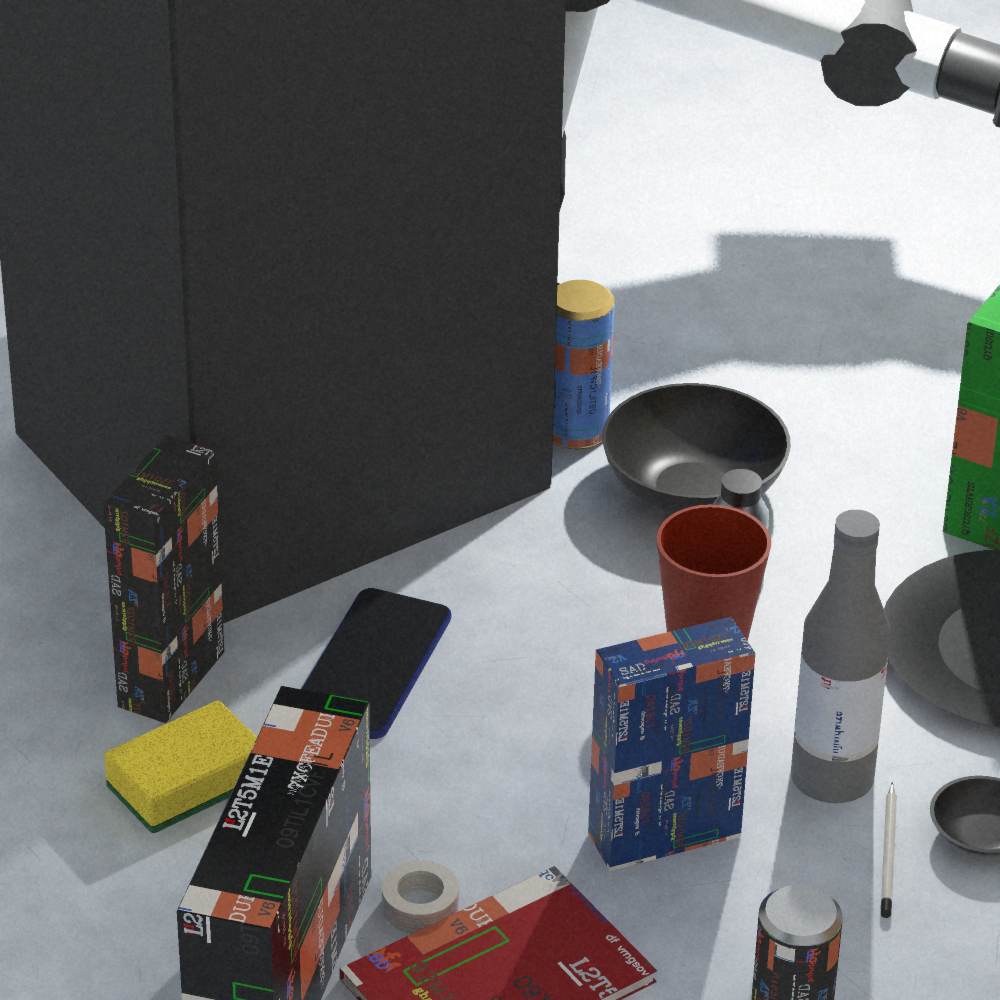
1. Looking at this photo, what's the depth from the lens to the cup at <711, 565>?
Around 8.6 feet
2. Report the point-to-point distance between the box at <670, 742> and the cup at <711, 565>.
Around 0.9 feet
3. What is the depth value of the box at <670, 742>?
Around 7.8 feet
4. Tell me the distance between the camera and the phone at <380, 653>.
Around 8.5 feet
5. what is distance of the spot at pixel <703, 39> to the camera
Around 10.9 feet
